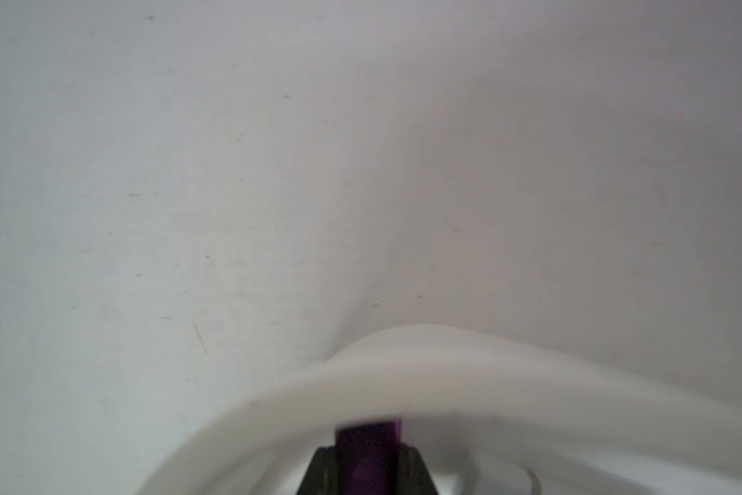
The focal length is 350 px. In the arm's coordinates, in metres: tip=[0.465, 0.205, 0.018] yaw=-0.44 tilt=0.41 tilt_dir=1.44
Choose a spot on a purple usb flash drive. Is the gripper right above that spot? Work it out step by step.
Purple usb flash drive: at (367, 474)
Where the gripper would land: (356, 467)
Gap right in the picture: about 0.005 m
Gap up in the picture: about 0.004 m
Picture right, in the arm's axes = (cos(yaw), sin(yaw)) = (cos(-0.44), sin(-0.44)) = (0.905, -0.426)
Picture up, in the arm's axes = (-sin(yaw), cos(yaw)) = (0.426, 0.905)
Move = gap right * picture right + gap up * picture up = 0.005 * (0.905, -0.426) + 0.004 * (0.426, 0.905) = (0.006, 0.001) m
New position = tip + move = (0.465, 0.205) + (0.006, 0.001) = (0.471, 0.206) m
Length of the move = sqrt(0.006^2 + 0.001^2) = 0.006 m
Lined up (within 0.02 m)? 0.006 < 0.02, so yes
